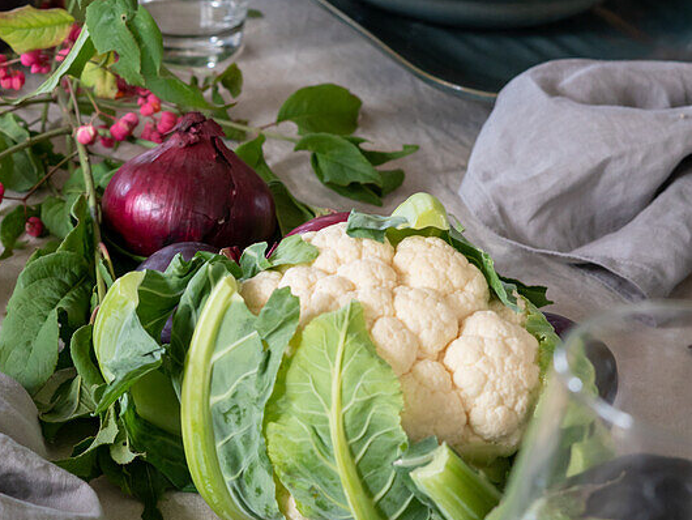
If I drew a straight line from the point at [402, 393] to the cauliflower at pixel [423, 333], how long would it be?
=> The distance is about 2.7 centimetres.
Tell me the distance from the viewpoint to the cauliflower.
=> Depth: 79.7 centimetres.
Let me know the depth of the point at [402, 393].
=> Roughly 78.1 centimetres.
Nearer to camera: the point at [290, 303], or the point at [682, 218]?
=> The point at [290, 303] is nearer.
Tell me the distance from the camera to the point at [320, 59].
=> Depth: 111.4 centimetres.
